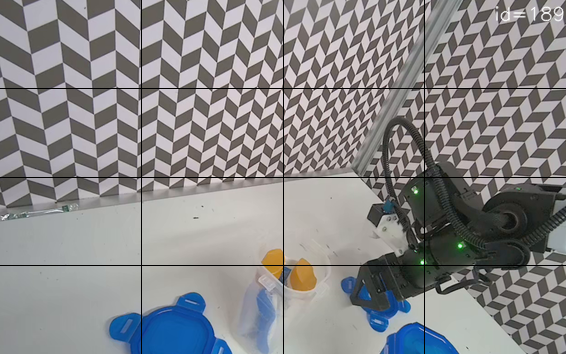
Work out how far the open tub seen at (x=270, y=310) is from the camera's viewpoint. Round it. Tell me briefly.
Roughly 0.30 meters.
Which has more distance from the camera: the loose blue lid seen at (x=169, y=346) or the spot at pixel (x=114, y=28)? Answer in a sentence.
The spot at pixel (x=114, y=28) is more distant.
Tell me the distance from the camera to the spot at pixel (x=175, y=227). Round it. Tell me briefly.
Somewhere near 0.47 meters.
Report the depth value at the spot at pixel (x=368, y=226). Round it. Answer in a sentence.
The spot at pixel (x=368, y=226) sits about 0.66 meters away.
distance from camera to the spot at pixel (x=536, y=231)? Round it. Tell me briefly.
Close to 0.28 meters.
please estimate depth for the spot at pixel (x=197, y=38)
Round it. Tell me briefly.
Around 0.45 meters.
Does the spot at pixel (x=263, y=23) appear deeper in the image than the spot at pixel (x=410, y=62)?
no
